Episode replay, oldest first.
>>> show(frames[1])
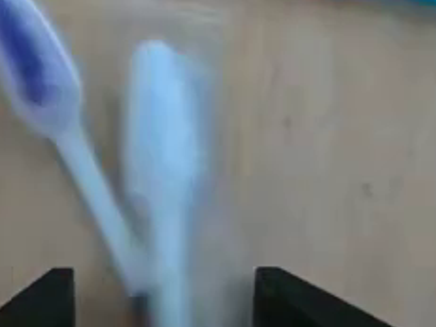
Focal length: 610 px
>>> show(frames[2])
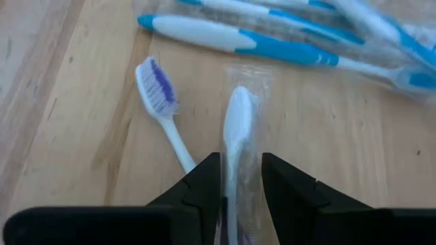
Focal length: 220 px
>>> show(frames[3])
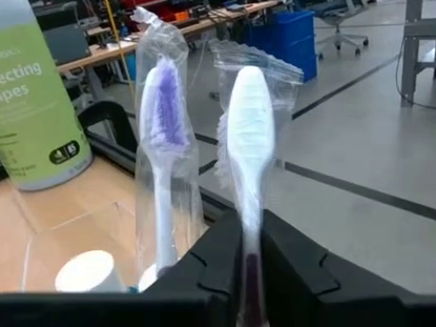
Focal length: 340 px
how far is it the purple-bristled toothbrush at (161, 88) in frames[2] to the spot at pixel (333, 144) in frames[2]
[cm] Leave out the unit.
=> 9.5
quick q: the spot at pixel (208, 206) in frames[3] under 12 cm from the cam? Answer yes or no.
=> No.
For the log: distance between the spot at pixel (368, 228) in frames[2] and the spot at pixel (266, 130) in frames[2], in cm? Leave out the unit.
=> 8.1
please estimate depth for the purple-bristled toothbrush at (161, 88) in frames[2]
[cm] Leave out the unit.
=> 11.1
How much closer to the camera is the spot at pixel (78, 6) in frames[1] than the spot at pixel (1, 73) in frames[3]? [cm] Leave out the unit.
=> 22.4
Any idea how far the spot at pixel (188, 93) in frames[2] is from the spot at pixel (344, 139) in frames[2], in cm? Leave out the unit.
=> 8.9
